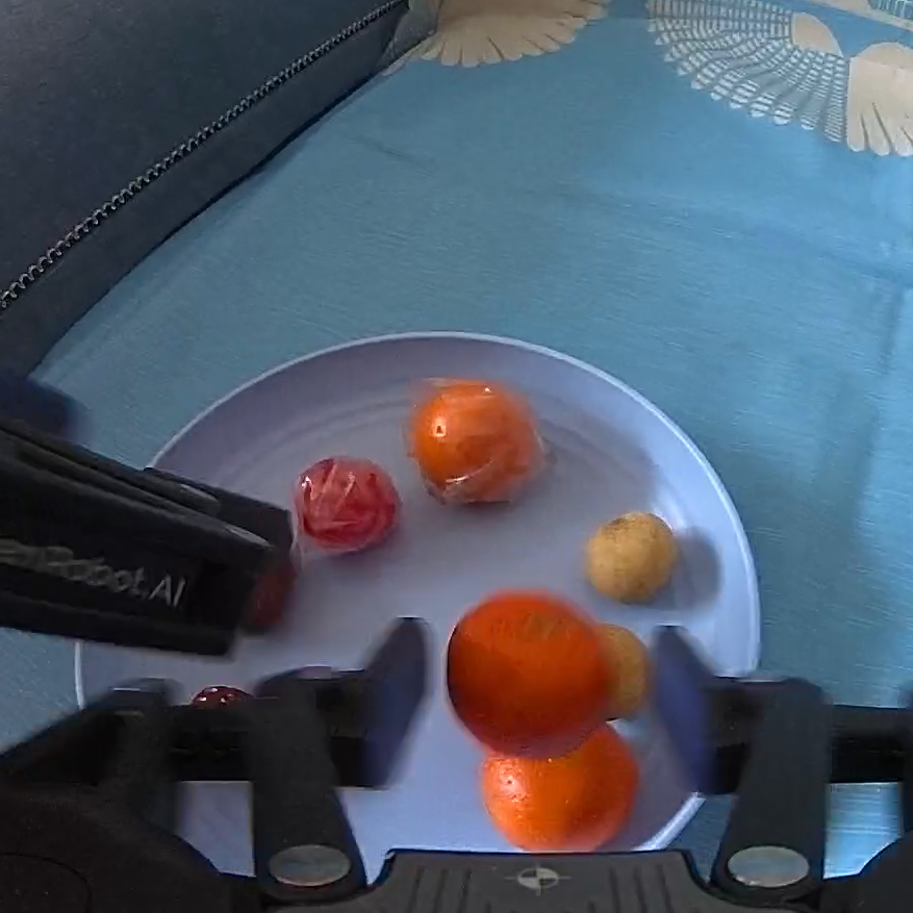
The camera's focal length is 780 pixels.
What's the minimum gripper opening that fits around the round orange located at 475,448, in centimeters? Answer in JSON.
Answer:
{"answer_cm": 3.9}
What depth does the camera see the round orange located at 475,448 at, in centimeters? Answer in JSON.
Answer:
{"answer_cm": 23.6}
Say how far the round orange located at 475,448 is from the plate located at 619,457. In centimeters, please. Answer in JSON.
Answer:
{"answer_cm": 4.8}
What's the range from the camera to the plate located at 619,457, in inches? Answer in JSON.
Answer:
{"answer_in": 9.9}
